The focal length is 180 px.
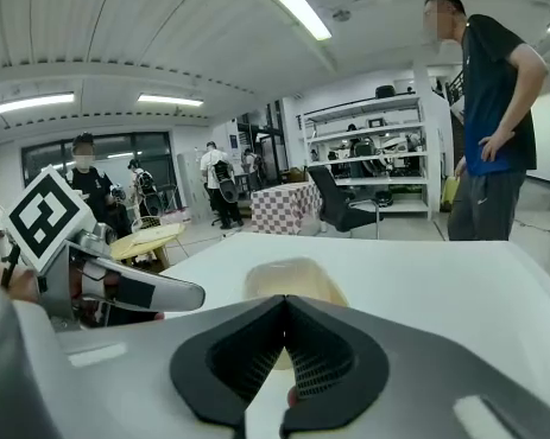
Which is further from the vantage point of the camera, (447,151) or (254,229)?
(447,151)

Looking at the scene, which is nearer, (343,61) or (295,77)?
(343,61)

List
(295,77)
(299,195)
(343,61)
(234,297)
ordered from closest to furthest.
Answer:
(234,297)
(299,195)
(343,61)
(295,77)

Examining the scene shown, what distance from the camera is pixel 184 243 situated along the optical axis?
10.612ft

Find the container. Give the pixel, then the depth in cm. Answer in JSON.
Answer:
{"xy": [292, 281], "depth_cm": 29.4}

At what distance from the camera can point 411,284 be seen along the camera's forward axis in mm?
251

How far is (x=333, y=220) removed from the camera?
161.8cm

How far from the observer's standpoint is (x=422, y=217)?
239.0 centimetres

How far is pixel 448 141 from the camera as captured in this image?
131.70 inches

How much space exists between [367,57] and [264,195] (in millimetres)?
3264

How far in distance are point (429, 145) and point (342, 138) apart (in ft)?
4.962

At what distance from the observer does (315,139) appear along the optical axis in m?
2.947

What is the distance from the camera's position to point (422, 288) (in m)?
0.232

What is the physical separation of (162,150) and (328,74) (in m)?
4.576

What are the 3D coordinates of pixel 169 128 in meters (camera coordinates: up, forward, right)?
(2.438, 4.228, -2.927)

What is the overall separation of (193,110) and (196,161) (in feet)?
4.598

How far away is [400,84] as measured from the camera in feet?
18.574

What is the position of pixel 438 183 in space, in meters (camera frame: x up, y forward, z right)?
(0.590, 2.305, 2.760)
